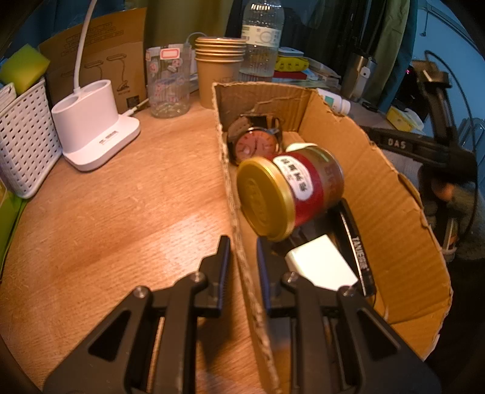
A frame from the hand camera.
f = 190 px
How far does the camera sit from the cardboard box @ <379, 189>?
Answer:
0.121 metres
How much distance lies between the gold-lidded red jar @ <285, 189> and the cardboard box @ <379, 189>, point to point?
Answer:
0.092 metres
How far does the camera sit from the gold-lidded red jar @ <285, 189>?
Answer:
0.098 metres
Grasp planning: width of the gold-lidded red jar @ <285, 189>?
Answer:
0.046 metres
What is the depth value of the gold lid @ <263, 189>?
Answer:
0.109 metres
